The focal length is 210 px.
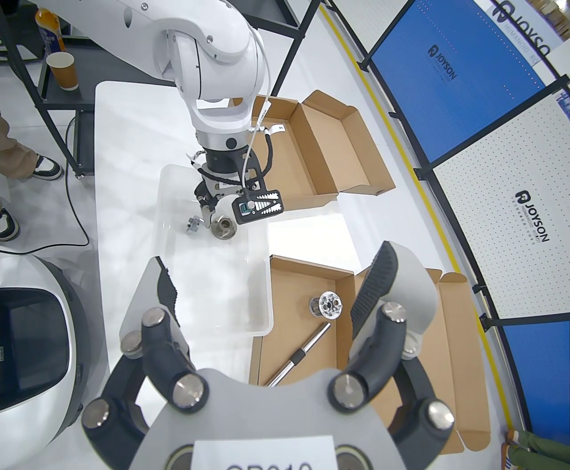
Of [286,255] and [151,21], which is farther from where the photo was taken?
[286,255]

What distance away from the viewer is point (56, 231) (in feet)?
2.817

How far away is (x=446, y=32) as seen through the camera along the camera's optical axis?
156.1 centimetres

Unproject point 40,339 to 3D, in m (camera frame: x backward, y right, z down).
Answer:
(-0.509, -0.589, 0.257)

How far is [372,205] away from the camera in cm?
154.9

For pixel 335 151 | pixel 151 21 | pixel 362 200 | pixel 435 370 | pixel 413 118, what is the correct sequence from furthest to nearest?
pixel 413 118 → pixel 362 200 → pixel 335 151 → pixel 435 370 → pixel 151 21

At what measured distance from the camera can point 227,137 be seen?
28.7 cm

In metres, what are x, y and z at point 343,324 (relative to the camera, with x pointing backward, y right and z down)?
(-0.475, 0.151, 0.198)

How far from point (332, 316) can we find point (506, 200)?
192.0cm

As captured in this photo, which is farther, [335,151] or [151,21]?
[335,151]

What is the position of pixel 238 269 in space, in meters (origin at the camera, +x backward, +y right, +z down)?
(-0.460, -0.081, 0.074)

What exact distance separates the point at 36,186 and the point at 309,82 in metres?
1.896

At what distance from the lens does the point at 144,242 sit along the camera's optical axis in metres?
0.406

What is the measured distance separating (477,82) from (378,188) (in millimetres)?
1823

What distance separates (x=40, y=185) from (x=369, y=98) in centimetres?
256.7

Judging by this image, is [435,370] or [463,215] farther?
[463,215]

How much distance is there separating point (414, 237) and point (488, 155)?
0.851 metres

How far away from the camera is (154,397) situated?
335mm

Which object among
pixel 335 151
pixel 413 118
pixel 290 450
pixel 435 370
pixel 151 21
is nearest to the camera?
pixel 290 450

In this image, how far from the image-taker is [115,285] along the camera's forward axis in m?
0.366

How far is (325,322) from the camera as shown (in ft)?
1.593

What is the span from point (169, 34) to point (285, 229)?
412 mm

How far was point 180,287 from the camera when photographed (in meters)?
0.406
